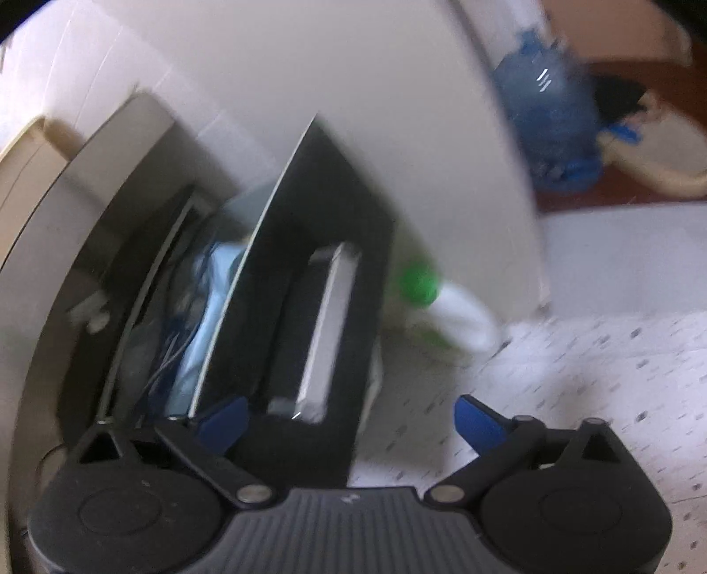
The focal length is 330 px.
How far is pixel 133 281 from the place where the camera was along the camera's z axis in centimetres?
38.0

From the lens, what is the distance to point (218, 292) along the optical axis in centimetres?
39.0

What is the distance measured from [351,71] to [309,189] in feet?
0.451

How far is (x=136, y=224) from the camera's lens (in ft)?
1.879

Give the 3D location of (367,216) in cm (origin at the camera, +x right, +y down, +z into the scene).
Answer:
(1.7, -11.7, 36.2)

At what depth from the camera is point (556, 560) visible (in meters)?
0.035

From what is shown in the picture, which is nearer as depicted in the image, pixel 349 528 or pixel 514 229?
pixel 349 528

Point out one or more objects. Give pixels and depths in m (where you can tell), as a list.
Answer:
- green cap [420,282]: 0.512 m
- blue water jug [552,119]

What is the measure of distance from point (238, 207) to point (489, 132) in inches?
13.72

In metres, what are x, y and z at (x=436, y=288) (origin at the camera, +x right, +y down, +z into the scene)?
(0.138, -0.050, 0.526)

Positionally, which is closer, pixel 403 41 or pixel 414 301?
pixel 403 41

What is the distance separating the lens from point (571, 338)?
1.866ft

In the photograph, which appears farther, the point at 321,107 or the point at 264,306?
the point at 321,107

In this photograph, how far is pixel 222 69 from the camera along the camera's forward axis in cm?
26.7

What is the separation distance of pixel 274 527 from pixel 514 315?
26.99 inches

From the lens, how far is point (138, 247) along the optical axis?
466 millimetres

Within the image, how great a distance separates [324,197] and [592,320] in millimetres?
595

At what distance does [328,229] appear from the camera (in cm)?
30.3
